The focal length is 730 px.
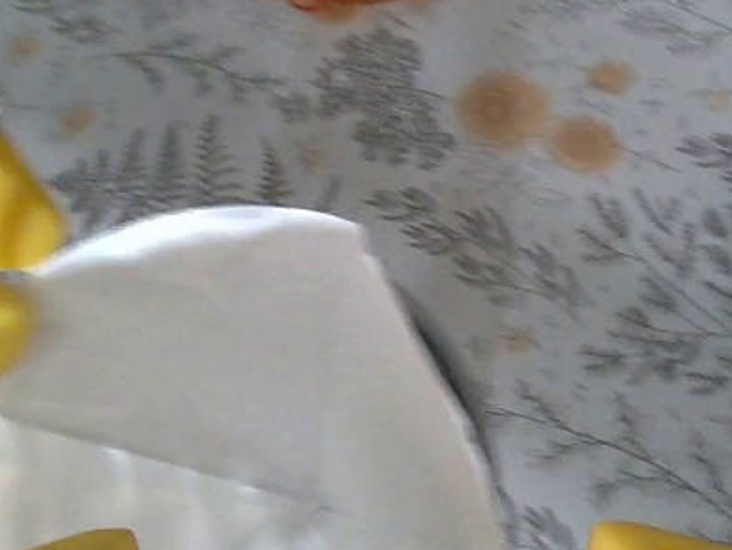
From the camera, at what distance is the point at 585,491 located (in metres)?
0.291

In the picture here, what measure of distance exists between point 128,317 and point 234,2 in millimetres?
280

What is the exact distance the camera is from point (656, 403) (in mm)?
299

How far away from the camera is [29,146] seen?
0.369m

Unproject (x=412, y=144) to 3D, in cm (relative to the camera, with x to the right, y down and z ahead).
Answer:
(2.2, -6.1, 34.7)

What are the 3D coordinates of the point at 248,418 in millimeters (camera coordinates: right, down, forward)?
(-27, 33, 168)

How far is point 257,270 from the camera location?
147 mm

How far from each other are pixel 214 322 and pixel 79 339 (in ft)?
0.090

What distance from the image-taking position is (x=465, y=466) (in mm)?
126

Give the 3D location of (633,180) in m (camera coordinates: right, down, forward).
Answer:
(0.120, -0.042, 0.330)

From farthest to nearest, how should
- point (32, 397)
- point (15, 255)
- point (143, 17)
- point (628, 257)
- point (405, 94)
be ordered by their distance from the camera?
point (143, 17), point (405, 94), point (628, 257), point (15, 255), point (32, 397)

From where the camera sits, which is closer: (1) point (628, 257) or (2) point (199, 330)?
(2) point (199, 330)

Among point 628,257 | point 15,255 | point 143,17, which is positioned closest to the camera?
point 15,255

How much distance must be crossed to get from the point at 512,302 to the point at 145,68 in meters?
0.222

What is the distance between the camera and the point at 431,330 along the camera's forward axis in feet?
1.041

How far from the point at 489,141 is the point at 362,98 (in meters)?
0.066

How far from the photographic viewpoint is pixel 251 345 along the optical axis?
158 millimetres

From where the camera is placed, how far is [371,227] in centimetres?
33.6

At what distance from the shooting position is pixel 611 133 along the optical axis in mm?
338

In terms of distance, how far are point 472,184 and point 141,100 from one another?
17.3 centimetres

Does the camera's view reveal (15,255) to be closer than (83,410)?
No

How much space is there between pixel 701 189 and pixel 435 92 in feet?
0.423

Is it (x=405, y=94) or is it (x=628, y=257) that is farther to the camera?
(x=405, y=94)
